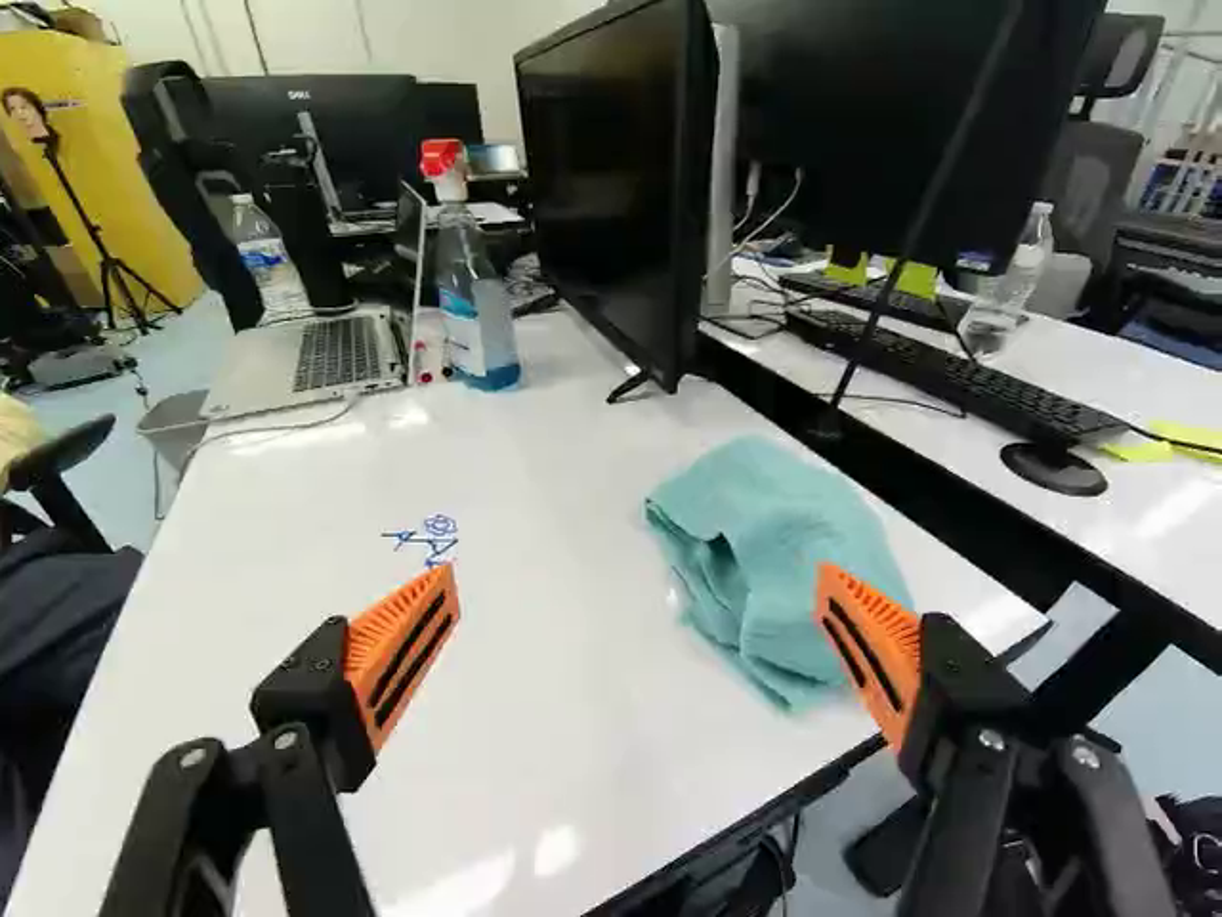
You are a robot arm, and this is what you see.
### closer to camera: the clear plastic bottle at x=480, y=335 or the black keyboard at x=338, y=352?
Going with the clear plastic bottle.

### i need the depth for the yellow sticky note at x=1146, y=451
Around 46.9 cm.

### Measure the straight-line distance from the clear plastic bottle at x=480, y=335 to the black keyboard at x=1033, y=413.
62.1 cm

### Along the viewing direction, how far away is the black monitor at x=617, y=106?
45.3 cm from the camera.

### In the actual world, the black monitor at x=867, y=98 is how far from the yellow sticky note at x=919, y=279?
Close to 23.3 cm.

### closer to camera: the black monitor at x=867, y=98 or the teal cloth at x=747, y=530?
The teal cloth.

